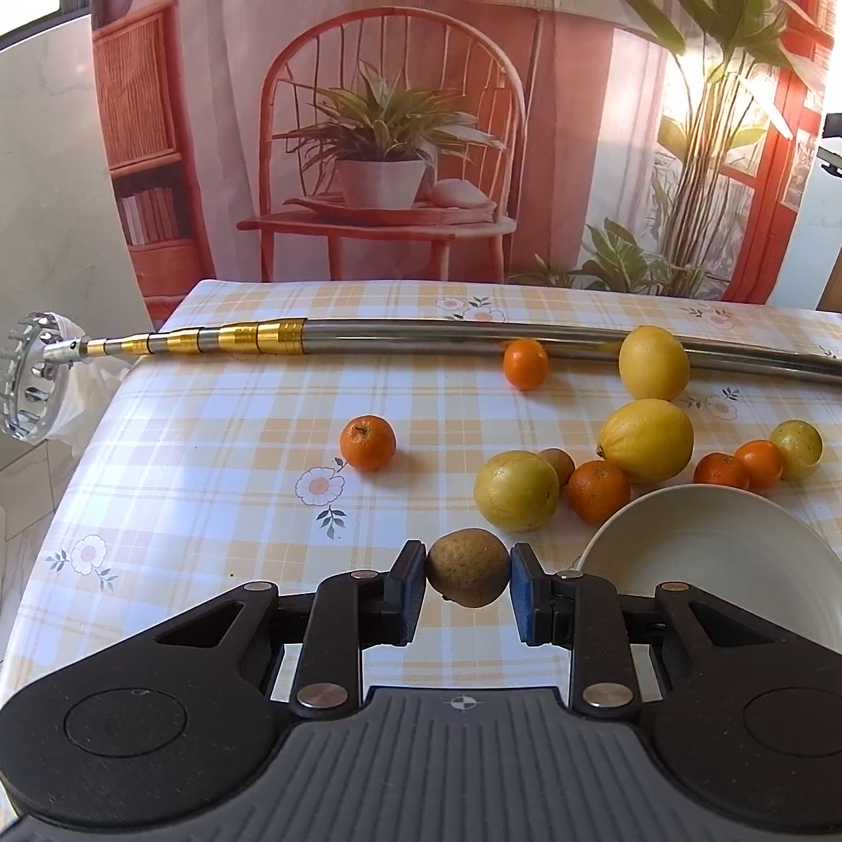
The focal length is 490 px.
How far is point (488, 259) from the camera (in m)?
0.772
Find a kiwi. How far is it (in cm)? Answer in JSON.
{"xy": [467, 567], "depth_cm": 13.8}
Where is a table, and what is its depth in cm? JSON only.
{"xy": [215, 518], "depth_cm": 27.1}
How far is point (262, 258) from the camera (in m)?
0.761
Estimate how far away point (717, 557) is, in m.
0.261
